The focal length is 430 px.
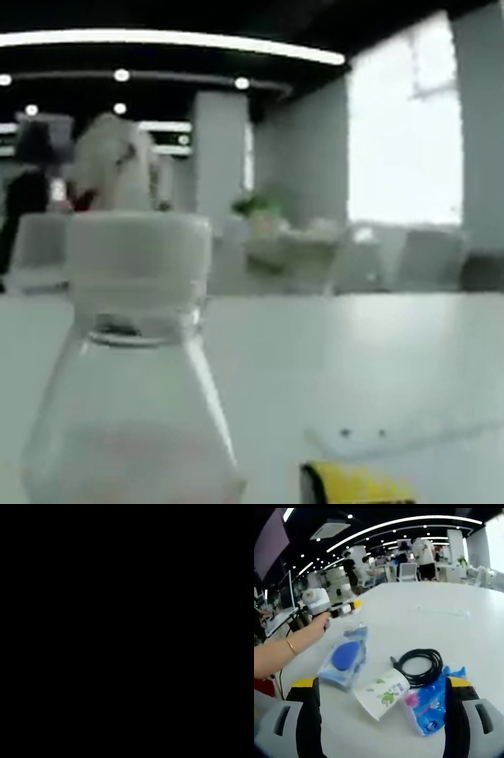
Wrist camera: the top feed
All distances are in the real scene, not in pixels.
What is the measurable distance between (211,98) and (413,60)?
294.0cm

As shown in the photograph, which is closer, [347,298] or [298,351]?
[298,351]

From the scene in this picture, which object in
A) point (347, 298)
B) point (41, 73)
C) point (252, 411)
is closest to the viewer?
point (252, 411)

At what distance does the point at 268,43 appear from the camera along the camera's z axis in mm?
3895

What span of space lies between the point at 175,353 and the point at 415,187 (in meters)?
3.817

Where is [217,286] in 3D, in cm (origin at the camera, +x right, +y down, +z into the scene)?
(-24.1, 24.0, 301.7)

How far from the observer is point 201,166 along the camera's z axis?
5.521 m

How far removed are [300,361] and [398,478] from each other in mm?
254

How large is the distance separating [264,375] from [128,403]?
0.397m

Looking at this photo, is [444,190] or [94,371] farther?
[444,190]

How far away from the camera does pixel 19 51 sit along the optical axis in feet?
13.125

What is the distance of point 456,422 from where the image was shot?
35.8cm

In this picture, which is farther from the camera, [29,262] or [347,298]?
[29,262]

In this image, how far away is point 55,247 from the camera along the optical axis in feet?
6.845

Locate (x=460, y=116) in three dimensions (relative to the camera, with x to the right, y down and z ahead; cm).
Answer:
(165.4, -103.2, 292.9)

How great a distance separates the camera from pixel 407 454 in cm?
30.2

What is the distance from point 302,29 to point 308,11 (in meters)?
0.381

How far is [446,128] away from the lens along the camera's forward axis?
124.36 inches

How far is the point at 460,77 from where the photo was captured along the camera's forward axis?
287.6 cm

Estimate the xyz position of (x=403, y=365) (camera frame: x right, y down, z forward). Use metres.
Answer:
(0.201, 0.137, 0.517)

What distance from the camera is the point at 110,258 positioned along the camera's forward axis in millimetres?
80

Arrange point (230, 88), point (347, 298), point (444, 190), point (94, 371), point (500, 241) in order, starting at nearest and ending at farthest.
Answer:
point (94, 371), point (347, 298), point (500, 241), point (444, 190), point (230, 88)

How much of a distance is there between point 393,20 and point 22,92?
4484 millimetres
